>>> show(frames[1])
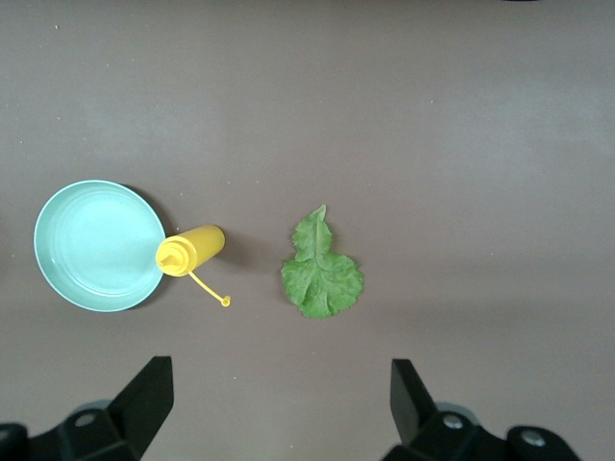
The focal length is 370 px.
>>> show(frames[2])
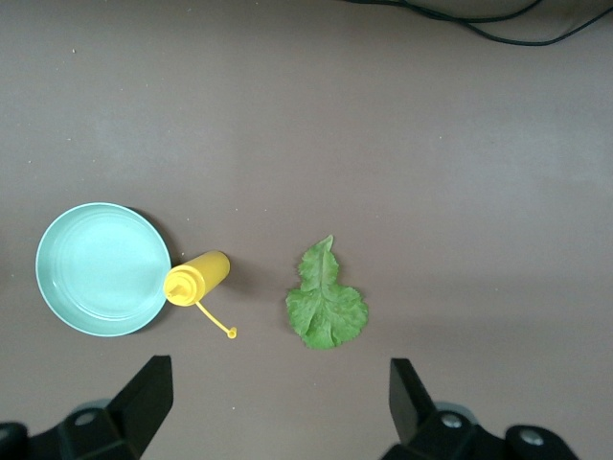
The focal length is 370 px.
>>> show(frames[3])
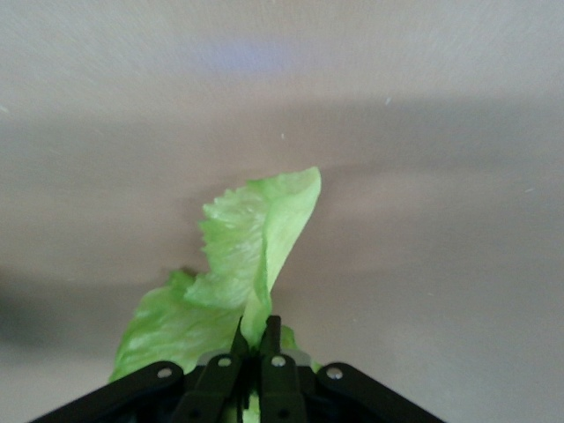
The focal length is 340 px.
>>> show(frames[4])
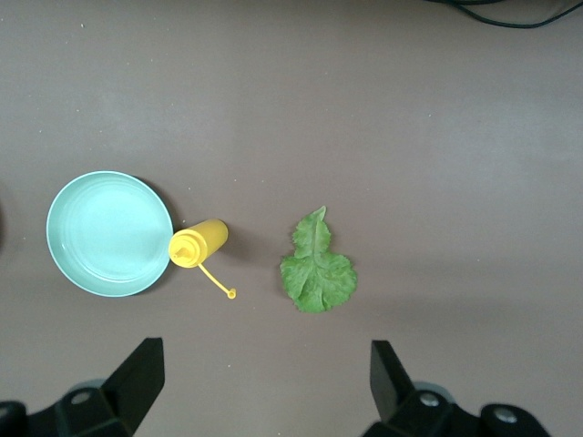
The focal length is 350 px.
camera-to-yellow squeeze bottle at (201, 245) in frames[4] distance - 16.7 inches
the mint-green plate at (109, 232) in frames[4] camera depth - 22.1 inches
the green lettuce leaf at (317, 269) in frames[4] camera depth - 22.0 inches
